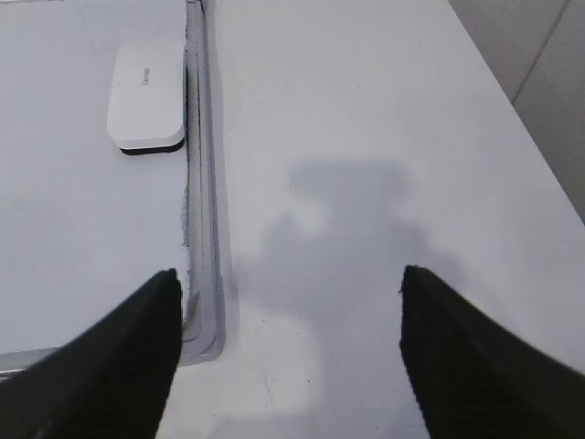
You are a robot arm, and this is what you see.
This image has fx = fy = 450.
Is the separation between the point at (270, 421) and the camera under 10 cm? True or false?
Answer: False
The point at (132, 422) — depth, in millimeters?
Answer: 88 mm
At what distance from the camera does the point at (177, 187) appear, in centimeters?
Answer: 36.6 cm
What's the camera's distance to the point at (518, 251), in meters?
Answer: 0.343 m
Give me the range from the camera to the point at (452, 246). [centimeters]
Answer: 34.5 cm
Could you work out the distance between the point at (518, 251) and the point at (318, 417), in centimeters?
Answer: 19.3 cm
